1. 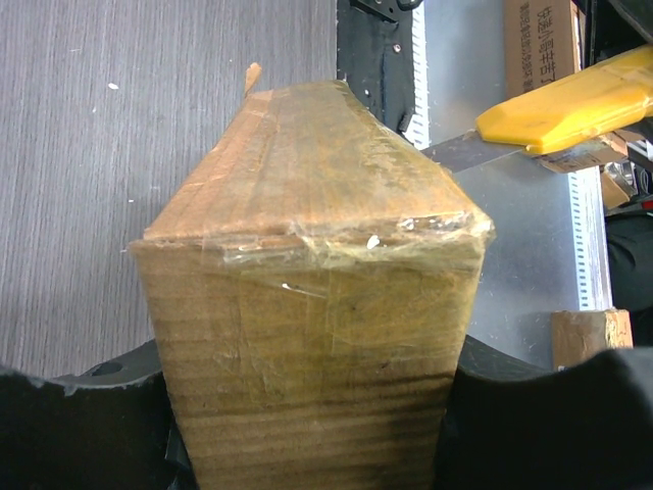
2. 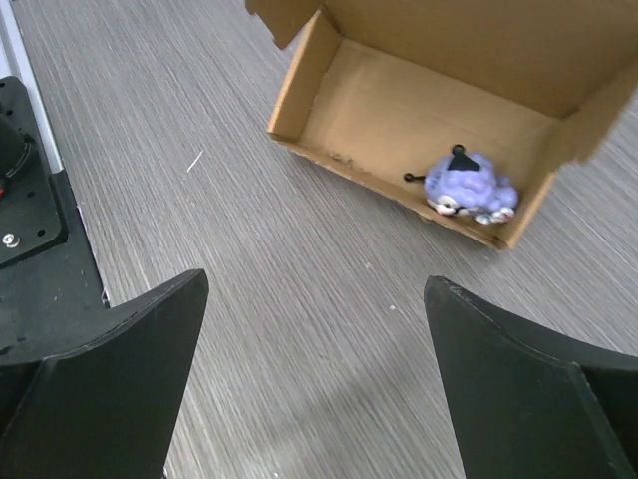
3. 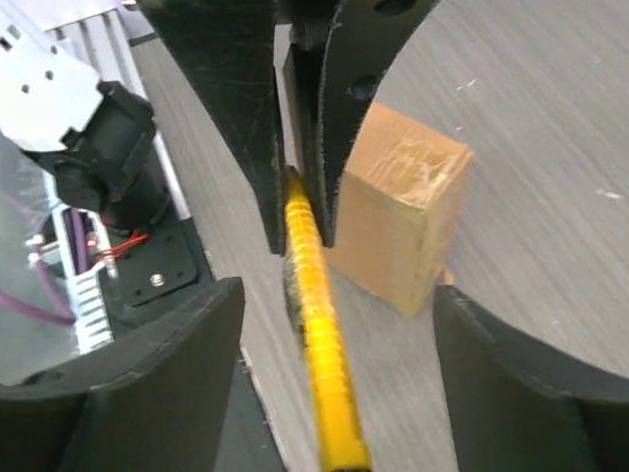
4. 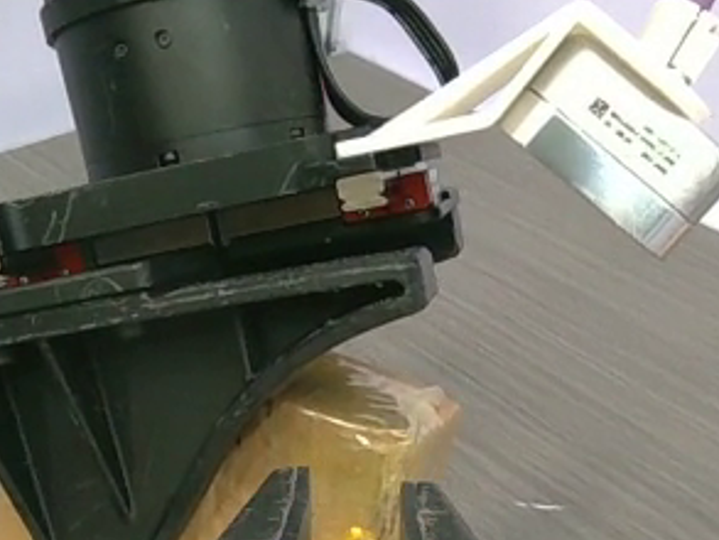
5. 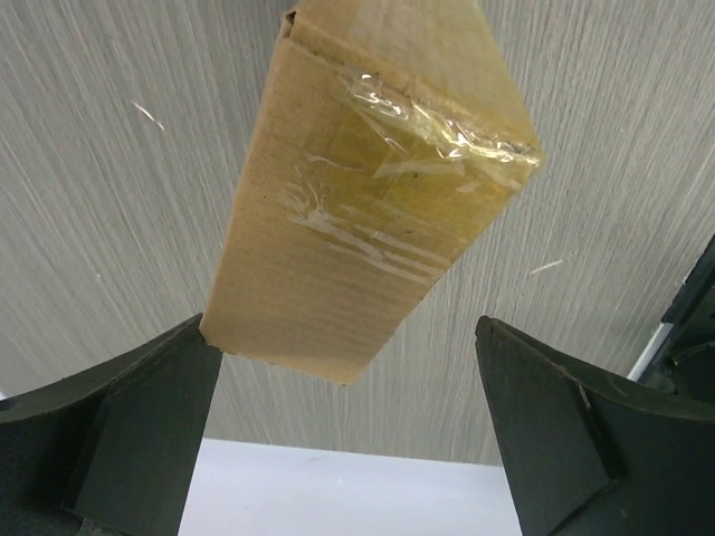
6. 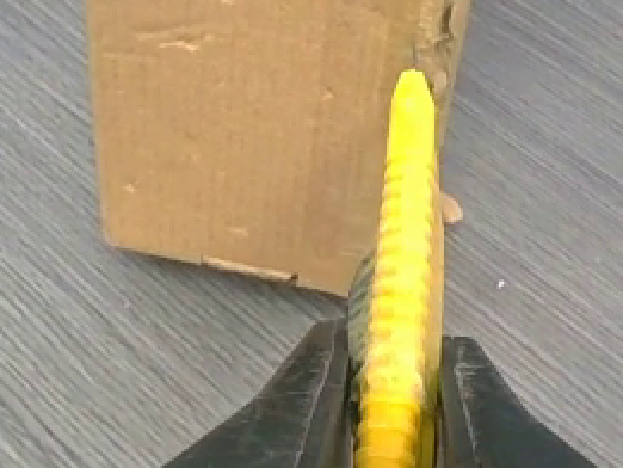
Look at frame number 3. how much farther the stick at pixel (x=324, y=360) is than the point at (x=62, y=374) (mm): 31
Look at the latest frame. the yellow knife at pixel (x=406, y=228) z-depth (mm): 140
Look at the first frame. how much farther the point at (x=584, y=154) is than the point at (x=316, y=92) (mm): 397
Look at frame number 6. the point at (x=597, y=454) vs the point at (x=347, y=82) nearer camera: point at (x=347, y=82)
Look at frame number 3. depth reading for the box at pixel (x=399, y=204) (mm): 259
